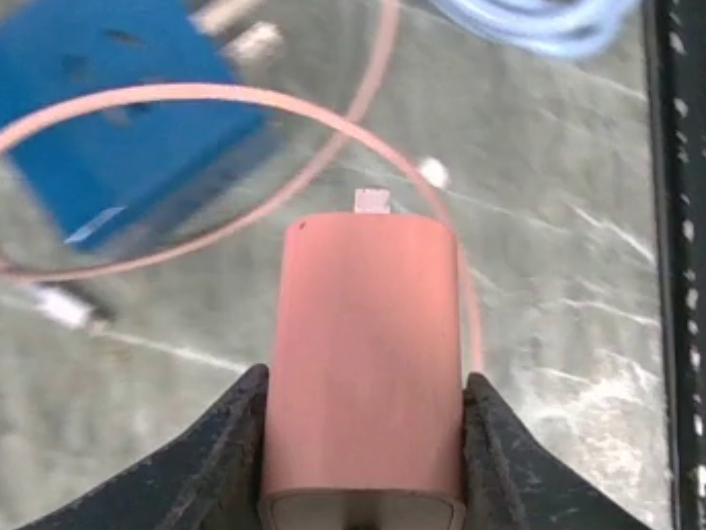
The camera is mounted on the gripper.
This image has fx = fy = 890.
[INFO] true width of the pink rounded socket block near (x=362, y=424): 2.6 cm
[INFO] the pink rounded socket block near (x=362, y=424) camera depth: 11.2 cm
[INFO] the blue cube socket near (x=122, y=171) camera distance: 21.8 cm
[INFO] the pink rounded socket block near (x=362, y=424) end-to-end length: 4.3 cm
